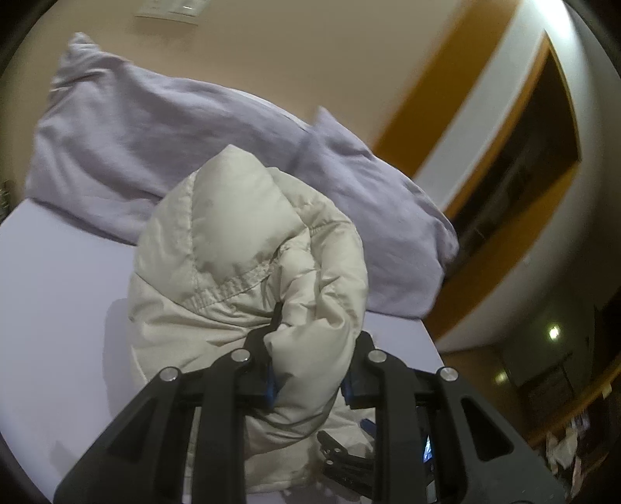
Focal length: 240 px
the depth at the point at <292, 106>? I need it in metres. A rough figure will do.

Approx. 0.42 metres

I want to know how far the jacket seen at <248, 248> is from the point at <479, 308>. I need it in metres. A rough figure will do.

Approx. 1.58 metres

Using depth, how far is the point at <309, 391> from the point at <280, 142>? I need it in metres. A rough figure will do.

Approx. 0.42 metres

Of the jacket seen at <248, 248> and the point at <309, 391>, which lies nearer to the camera?

The point at <309, 391>

